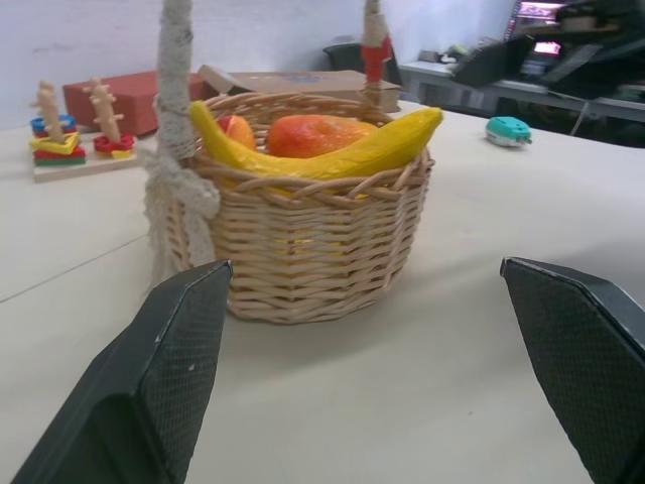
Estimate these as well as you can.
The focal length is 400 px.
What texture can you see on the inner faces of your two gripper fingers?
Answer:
They are covered in a fine grid-like texture.
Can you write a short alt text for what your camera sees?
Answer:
A wicker basket of fruit sits on a white table between two dark gripper fingers, with colourful stacking toys behind it.
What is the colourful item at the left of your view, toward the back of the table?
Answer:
A wooden peg stacking toy
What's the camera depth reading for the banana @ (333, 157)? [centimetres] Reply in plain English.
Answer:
Looking through the camera, the banana @ (333, 157) is about 23.3 cm away.
